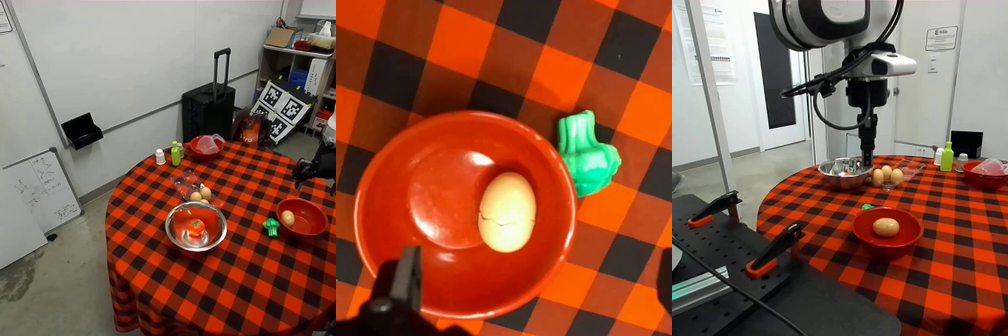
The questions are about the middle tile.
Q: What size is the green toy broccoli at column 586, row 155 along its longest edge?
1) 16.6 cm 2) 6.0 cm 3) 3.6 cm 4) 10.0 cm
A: 2
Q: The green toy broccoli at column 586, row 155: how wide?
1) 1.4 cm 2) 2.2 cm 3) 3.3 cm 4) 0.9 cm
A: 3
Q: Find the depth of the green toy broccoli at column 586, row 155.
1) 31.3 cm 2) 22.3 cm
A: 1
